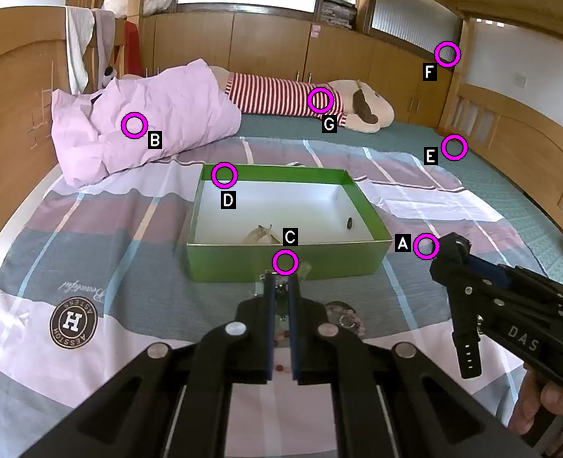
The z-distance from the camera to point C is 12.5 inches.
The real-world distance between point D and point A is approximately 15.7 inches.
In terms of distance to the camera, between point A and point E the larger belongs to point E.
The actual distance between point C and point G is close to 35.4 inches.
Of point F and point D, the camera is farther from point F.
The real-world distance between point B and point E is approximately 60.4 inches.
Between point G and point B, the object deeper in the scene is point G.
